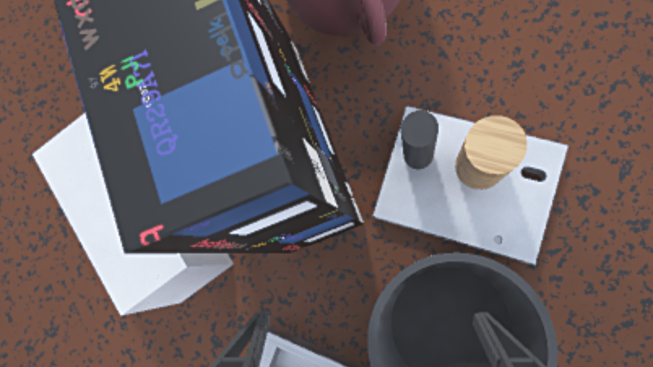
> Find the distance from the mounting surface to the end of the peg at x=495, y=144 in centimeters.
5 cm
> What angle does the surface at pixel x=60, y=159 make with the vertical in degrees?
90 degrees
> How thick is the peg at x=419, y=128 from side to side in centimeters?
2 cm
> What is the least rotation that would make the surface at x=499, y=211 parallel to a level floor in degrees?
0 degrees
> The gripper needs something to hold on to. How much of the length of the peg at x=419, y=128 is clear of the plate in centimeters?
5 cm
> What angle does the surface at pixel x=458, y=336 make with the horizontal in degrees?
0 degrees
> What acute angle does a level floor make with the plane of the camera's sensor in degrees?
15 degrees
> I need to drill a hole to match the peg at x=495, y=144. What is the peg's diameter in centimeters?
3 cm
